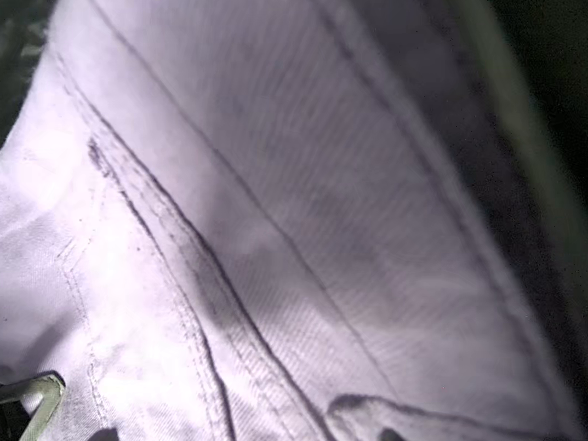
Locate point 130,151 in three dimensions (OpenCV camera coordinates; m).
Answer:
(-0.053, -0.020, 0.113)

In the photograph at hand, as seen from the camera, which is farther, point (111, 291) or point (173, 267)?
point (111, 291)

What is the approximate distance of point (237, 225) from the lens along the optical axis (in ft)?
0.321

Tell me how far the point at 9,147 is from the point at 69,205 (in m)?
0.052

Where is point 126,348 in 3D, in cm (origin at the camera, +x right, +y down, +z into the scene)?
(-7.4, 5.3, 15.3)

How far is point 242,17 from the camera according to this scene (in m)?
0.082

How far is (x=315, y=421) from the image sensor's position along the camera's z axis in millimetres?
98

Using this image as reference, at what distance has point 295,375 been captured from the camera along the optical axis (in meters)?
0.097

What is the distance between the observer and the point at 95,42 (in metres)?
0.105

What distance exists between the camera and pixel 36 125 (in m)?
0.141

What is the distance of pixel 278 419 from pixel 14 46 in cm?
21.1

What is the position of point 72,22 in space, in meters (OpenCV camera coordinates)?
(-0.069, -0.057, 0.109)

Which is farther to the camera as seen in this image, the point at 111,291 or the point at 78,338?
the point at 78,338

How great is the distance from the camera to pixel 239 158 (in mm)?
92

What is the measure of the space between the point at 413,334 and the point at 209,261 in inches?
2.25

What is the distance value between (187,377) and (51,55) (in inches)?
4.58

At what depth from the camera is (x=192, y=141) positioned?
0.098 m

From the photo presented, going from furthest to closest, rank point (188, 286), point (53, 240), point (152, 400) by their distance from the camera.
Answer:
point (53, 240) → point (152, 400) → point (188, 286)

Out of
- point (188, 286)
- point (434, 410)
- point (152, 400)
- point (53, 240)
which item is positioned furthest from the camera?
point (53, 240)

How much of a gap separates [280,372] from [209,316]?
0.028 metres

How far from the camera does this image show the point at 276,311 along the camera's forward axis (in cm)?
9.5

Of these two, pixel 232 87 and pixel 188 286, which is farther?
pixel 188 286

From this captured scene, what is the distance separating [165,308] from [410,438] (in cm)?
8.3
